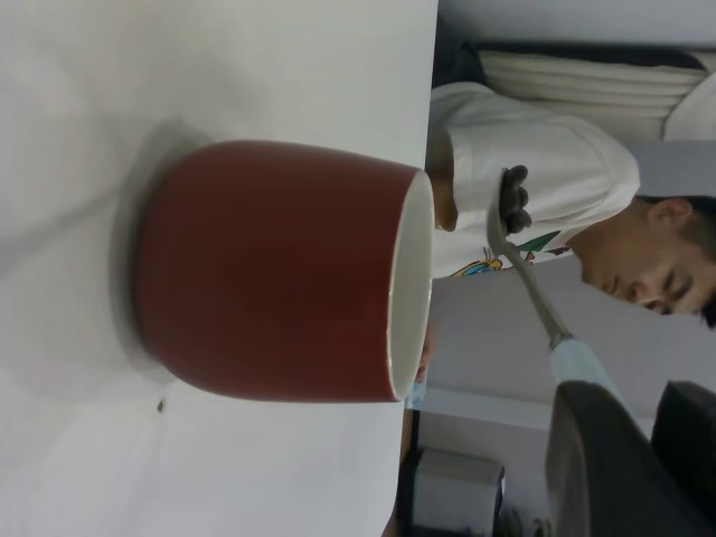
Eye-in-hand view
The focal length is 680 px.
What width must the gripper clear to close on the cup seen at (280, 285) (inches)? I'd put it at 3.5 inches.
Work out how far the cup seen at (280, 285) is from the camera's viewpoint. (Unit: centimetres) 20.9 centimetres, roughly.
